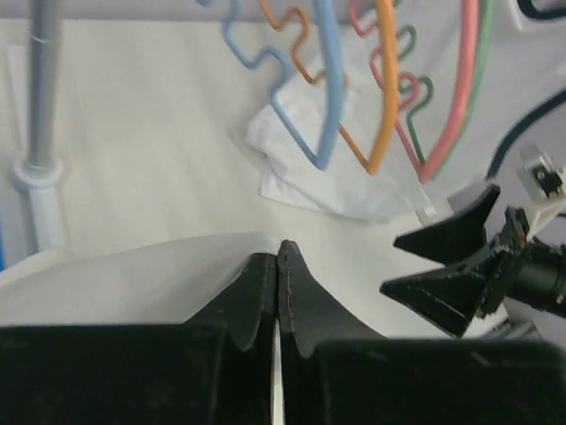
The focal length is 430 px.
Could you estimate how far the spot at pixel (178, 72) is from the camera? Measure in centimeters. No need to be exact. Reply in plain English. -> The spot at pixel (178, 72) has a depth from the camera of 69 cm.
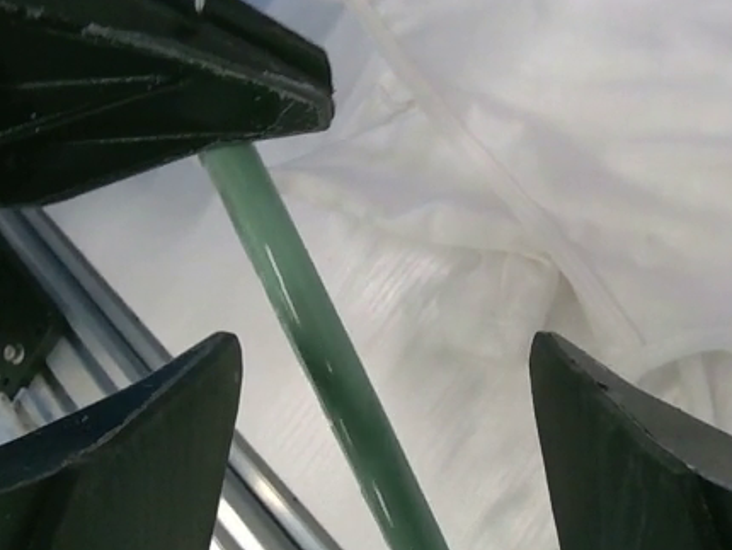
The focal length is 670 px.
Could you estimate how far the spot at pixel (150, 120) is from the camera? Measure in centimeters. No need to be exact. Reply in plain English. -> The spot at pixel (150, 120) has a depth from the camera of 15 cm.
